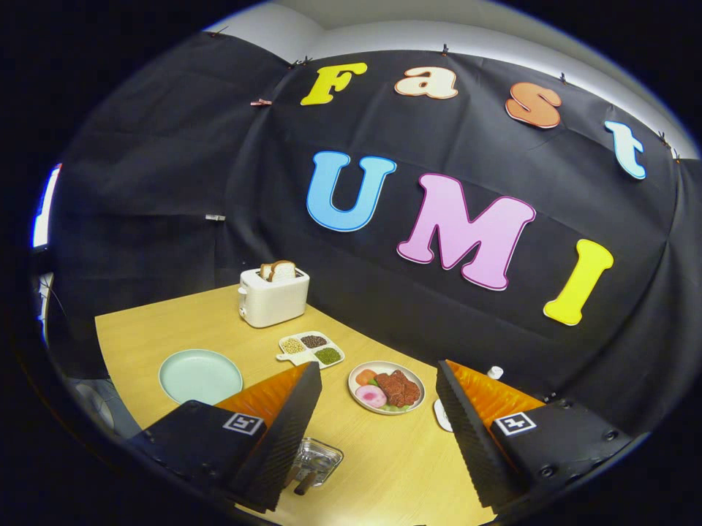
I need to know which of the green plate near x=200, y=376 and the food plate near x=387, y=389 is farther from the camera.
The food plate.
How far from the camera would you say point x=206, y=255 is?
92.8 cm.
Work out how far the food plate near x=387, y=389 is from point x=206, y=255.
93.0 cm.
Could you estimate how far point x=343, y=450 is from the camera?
31.1 cm.
